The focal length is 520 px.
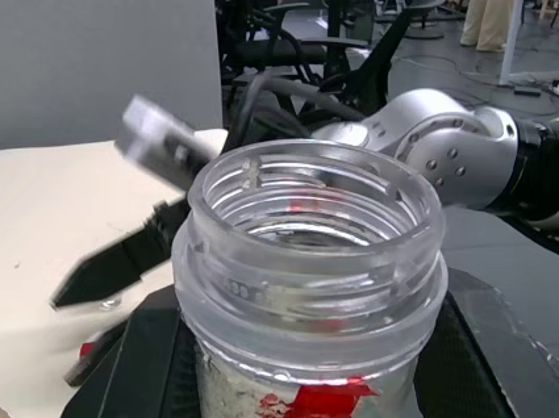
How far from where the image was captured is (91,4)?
60.0cm

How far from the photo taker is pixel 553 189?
0.948 ft

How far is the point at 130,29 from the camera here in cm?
62.2

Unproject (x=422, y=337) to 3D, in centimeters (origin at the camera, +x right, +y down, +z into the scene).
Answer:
(1.9, 1.7, 6.9)

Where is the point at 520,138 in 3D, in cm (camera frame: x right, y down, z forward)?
(12.8, -3.7, 28.1)

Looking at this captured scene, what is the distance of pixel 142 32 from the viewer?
626 millimetres

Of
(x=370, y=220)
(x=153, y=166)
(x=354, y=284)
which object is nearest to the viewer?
(x=354, y=284)

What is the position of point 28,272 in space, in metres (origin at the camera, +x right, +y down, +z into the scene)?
(-0.194, 0.049, 0.385)

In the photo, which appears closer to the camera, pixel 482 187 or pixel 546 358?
pixel 546 358

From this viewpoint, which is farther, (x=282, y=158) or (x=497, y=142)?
(x=497, y=142)

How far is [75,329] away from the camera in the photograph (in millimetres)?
323

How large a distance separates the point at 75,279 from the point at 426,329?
246 mm

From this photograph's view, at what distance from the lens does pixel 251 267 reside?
0.061 meters

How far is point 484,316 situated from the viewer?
71 mm

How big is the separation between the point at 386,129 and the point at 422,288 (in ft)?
0.729

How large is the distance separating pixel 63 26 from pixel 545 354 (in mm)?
660

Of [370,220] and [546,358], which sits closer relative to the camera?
[546,358]

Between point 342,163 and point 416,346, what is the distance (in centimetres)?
3.2

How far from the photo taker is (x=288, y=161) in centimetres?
8.6

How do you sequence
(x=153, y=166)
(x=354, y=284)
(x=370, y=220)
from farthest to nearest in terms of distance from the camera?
(x=153, y=166) → (x=370, y=220) → (x=354, y=284)

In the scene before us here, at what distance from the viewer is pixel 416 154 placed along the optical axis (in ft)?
0.877
